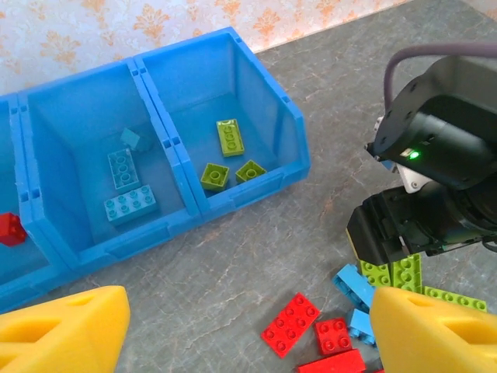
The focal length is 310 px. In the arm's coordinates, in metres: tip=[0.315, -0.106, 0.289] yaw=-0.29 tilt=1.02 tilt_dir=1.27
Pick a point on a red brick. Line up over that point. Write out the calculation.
Red brick: at (290, 324)
Spot straight below the gripper: (246, 357)
Offset right in the image ≈ 0.047 m
Offset up in the image ≈ 0.031 m
Image right, in the arm's axes = (cos(yaw), sin(yaw)) = (cos(-0.29), sin(-0.29)) = (0.958, -0.286)
Image up, in the arm's axes = (-sin(yaw), cos(yaw)) = (0.286, 0.958)
Move = offset right × image right + offset up × image up = 0.047 × (0.958, -0.286) + 0.031 × (0.286, 0.958) = (0.054, 0.016) m
Goal = tip + move = (0.315, -0.106) + (0.054, 0.016) = (0.369, -0.090) m
Length of the move = √(0.054² + 0.016²) = 0.056 m
Lined up already (within 0.02 m)? 0.056 ≥ 0.02, so no
